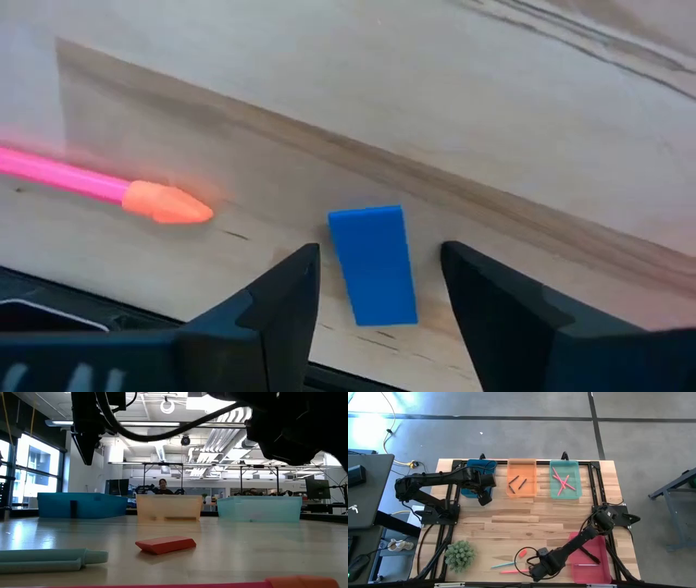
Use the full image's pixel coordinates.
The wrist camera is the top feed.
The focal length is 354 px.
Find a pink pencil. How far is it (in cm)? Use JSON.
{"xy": [104, 193], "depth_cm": 9.2}
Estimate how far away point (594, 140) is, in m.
0.082
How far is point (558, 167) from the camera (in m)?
0.086
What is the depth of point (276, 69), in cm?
7.7
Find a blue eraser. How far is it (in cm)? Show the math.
Pixel: (372, 264)
Edges: (342, 272), (411, 262)
Size in pixels = √((411 - 342)² + (272 - 262)²) = 70 px
Actual size ≈ 1.9 cm
Depth = focal length · actual size / size in pixels = 354 · 1.9 / 70 = 9.6 cm
